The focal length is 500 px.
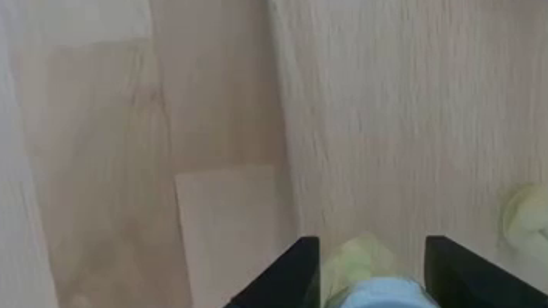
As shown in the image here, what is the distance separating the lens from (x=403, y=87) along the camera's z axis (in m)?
0.139

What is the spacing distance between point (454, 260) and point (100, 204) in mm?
132

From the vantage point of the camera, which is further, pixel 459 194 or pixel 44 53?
pixel 44 53

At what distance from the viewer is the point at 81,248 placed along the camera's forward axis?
0.599ft

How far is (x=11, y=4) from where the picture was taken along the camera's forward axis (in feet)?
0.574

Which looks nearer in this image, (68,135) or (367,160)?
(367,160)

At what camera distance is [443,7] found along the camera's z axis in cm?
13.8

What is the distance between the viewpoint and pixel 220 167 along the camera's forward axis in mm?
183

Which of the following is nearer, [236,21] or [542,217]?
[542,217]

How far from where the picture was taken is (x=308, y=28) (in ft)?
0.449

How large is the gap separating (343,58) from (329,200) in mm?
40

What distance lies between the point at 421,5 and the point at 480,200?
0.192 feet

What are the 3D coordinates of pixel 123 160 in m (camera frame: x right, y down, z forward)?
(-0.053, 0.002, 0.181)

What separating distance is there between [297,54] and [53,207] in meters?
0.105

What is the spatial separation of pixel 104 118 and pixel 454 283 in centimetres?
13.6

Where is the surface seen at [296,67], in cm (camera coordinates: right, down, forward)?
(0.7, -2.3, 13.7)

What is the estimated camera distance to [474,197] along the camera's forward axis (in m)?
0.142

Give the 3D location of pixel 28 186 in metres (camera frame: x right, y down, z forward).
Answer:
(-0.085, 0.012, 0.180)

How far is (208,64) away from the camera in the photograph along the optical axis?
180 mm

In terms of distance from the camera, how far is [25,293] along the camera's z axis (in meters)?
0.183

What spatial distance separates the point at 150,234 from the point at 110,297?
2.8 centimetres
